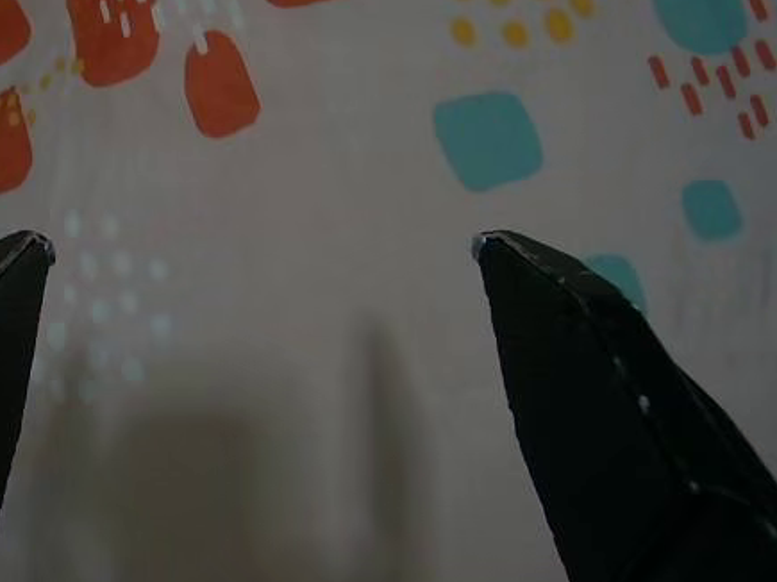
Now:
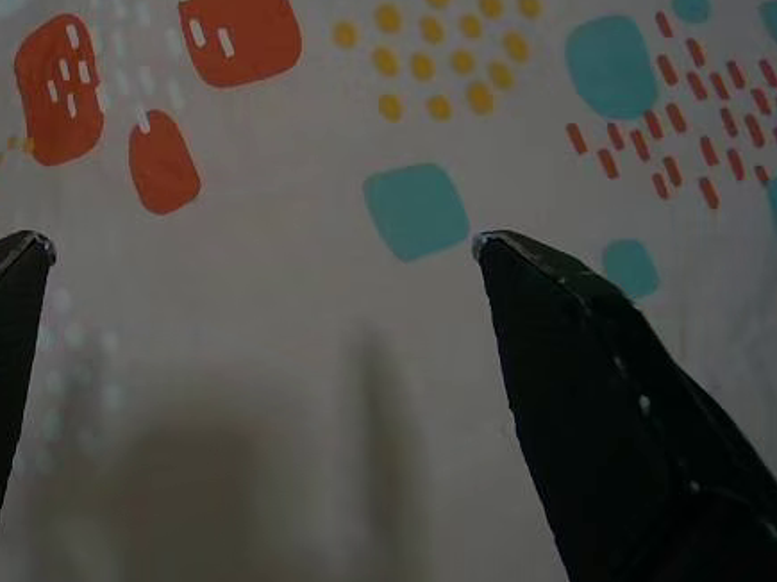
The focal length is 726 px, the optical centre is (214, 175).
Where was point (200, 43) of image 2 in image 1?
out of view
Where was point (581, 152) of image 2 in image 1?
[663, 86]
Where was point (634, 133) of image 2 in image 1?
[720, 68]
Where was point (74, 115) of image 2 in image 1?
[127, 35]
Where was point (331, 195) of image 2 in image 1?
[398, 121]
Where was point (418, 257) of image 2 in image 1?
[489, 189]
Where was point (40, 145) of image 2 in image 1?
[89, 66]
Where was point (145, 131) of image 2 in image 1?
[202, 52]
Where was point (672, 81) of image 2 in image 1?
[762, 16]
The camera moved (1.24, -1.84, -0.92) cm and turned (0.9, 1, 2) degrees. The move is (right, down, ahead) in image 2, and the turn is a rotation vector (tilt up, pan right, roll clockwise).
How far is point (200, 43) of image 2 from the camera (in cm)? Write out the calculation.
Same point in image 1: out of view, so can't triangulate
Depth by eye ≈ 21.6 cm
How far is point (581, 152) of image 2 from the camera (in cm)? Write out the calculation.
Same point in image 1: (663, 86)
Lens distortion: small
Corrected for the turn = (663, 86) rotated by (-0.9, -1, -2) degrees = (642, 83)
Disparity in y = 83 - 152 = -69 px
Pixels from centre = 83 - 175 = -92 px
Depth = (focal length * move down - pixels from centre * move ahead) / disparity = (726 * (-1.84) - (-92) * (-0.92)) / (-69) = (-1335.84 - 84.64) / (-69) = -1420.48 / (-69) = 20.6 cm
